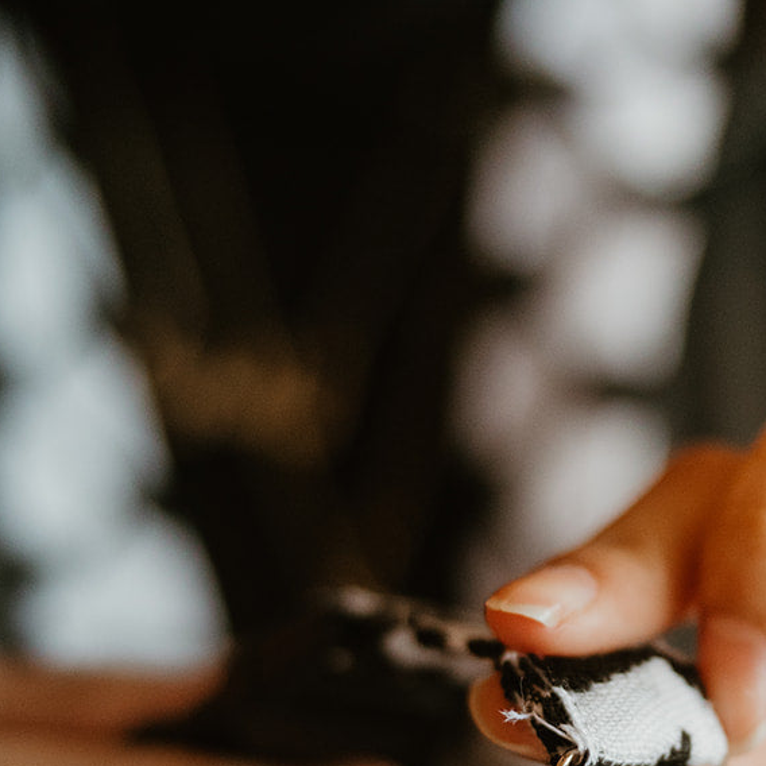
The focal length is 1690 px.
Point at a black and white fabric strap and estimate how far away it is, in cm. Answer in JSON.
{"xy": [434, 680], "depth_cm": 26.3}
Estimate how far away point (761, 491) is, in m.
0.245
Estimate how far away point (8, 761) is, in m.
0.334
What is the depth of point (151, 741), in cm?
33.6
